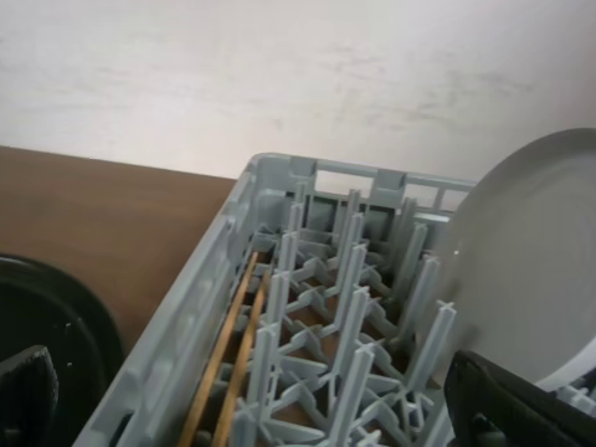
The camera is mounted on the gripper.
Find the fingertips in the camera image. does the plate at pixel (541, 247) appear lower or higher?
higher

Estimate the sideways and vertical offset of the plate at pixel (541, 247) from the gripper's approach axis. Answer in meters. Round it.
right 0.20 m; down 0.05 m

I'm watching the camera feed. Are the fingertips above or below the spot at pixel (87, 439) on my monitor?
above

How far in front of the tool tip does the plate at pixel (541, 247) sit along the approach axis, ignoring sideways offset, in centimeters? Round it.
16 cm

